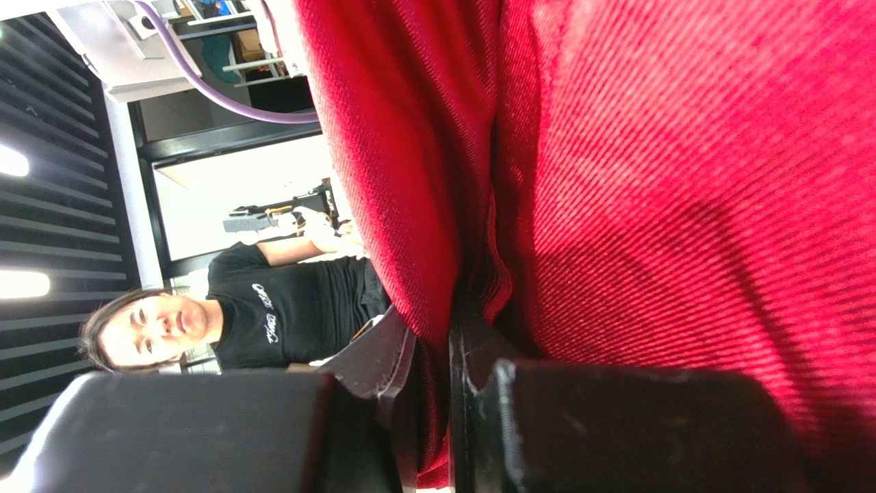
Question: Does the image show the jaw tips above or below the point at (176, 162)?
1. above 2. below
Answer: 2

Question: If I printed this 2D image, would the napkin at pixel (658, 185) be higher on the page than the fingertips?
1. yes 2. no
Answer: 1

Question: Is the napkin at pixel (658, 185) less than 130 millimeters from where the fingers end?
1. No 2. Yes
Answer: 2

